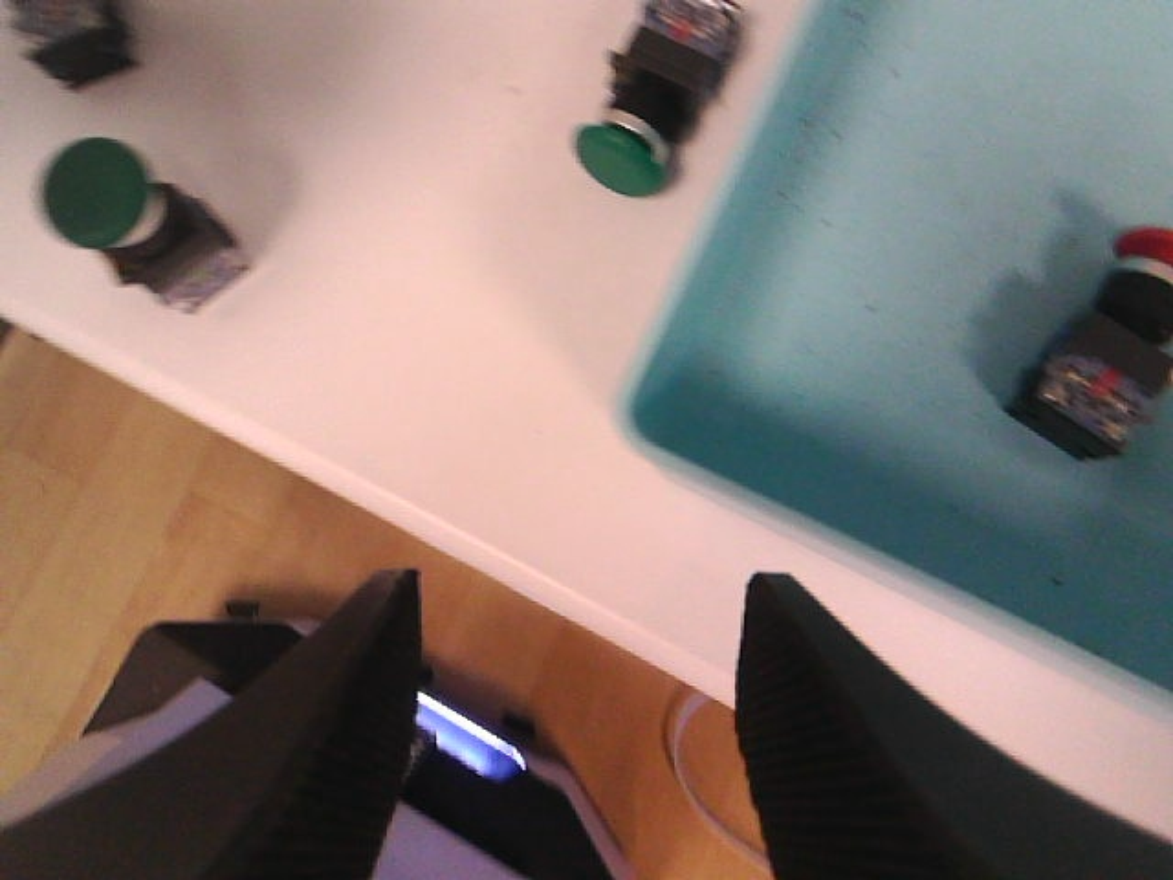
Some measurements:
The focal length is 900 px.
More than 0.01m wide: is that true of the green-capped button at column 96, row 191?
Yes
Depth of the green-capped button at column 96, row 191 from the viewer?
About 29.2cm
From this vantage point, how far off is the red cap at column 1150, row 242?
About 31.2cm
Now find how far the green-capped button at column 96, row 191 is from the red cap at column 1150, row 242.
About 35.1cm
